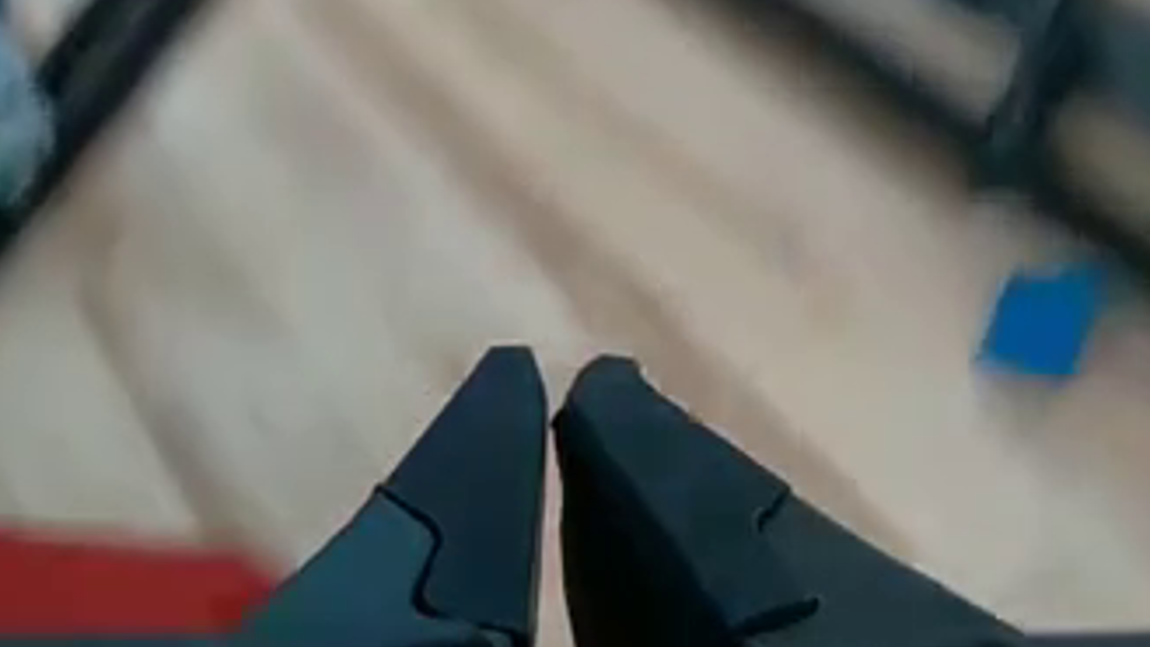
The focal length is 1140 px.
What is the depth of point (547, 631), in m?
0.423
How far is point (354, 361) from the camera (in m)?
0.513
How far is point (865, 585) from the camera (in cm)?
6.3
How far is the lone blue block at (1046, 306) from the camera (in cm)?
35.4
